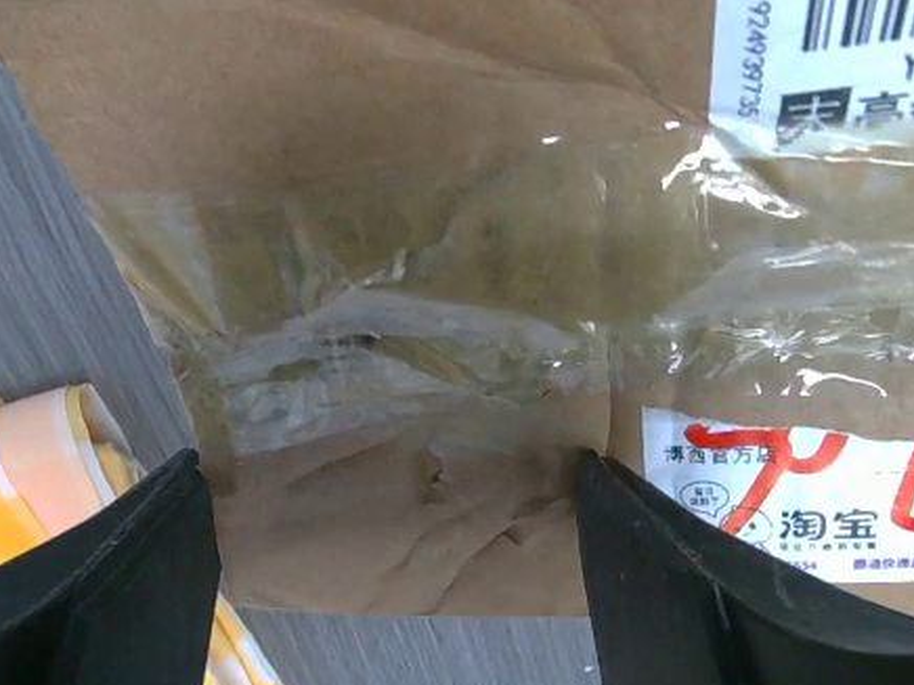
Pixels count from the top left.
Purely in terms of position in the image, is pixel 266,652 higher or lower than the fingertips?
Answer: Lower.
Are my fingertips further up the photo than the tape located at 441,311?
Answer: No.
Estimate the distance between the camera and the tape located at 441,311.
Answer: 4.8 inches.
